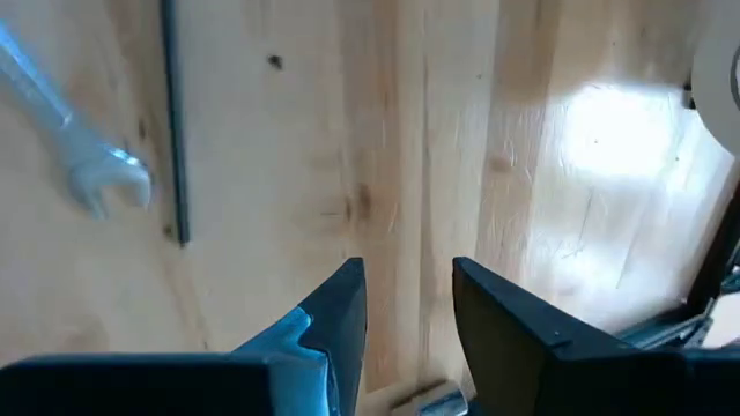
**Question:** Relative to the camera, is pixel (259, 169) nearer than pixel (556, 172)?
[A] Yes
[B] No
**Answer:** [A] Yes

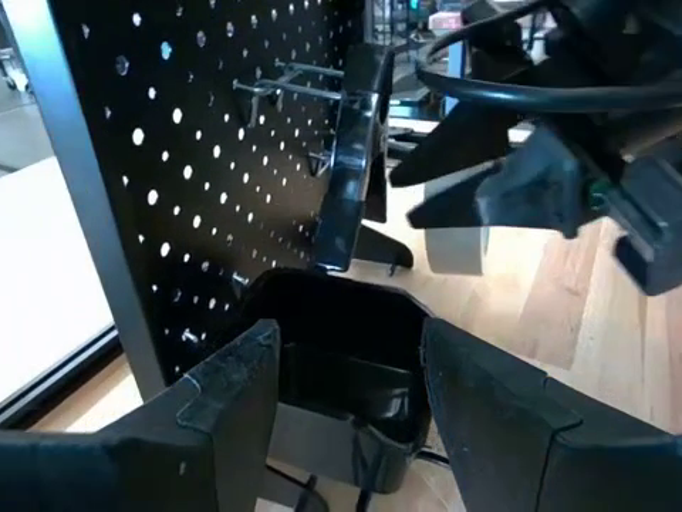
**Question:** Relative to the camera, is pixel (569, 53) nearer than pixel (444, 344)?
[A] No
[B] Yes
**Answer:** [A] No

